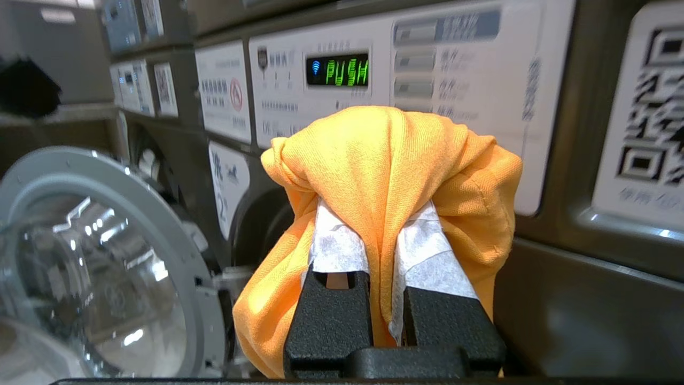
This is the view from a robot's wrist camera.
### Guess how far the spot at 230,363 is from the lens. Tell me briefly.
Measured from the camera, the spot at 230,363 is 59.8 centimetres away.

### What's the depth to the spot at 225,363? Tell me briefly.
From the lens, the spot at 225,363 is about 59.4 centimetres away.

### Say the depth of the spot at 238,367. Tell me briefly.
The camera is separated from the spot at 238,367 by 60.8 centimetres.

### How far does the spot at 238,367 sit from the spot at 230,363? Tell me briefly.
distance from the spot at 230,363 to the spot at 238,367 is roughly 1.9 centimetres

